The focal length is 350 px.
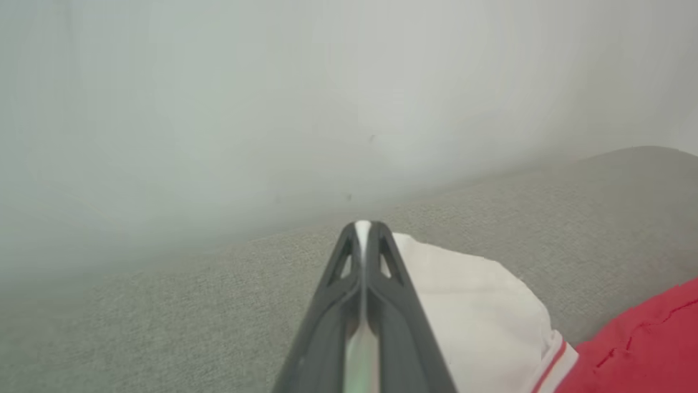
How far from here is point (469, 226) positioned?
31.1cm

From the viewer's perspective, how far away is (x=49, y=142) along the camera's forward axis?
0.293m

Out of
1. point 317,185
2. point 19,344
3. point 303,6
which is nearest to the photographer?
point 19,344

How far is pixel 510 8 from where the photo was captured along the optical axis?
0.403m

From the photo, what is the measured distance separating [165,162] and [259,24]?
156mm

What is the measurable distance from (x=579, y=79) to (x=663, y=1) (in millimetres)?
168

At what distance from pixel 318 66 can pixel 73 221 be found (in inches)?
11.13

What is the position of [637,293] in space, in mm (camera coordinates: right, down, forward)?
(228, 76, 253)

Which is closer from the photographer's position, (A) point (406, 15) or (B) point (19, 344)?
(B) point (19, 344)

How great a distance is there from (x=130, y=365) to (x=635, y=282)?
36.0 centimetres

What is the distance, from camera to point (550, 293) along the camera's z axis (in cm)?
24.5

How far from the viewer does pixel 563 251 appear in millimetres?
292

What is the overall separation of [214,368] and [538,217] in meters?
0.314

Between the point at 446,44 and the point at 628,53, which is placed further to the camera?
the point at 628,53

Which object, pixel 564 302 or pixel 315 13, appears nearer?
pixel 564 302

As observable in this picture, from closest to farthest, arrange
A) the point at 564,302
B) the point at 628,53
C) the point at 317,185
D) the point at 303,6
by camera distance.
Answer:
the point at 564,302, the point at 303,6, the point at 317,185, the point at 628,53

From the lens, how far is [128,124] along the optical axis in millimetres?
311

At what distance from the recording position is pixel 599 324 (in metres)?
0.224

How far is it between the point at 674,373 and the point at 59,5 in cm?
48.1

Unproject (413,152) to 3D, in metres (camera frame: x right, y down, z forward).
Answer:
(0.086, -0.058, 0.462)

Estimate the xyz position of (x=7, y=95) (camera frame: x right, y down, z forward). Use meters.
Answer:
(-0.262, -0.078, 0.265)

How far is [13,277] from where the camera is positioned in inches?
13.26

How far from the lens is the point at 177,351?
0.597 ft
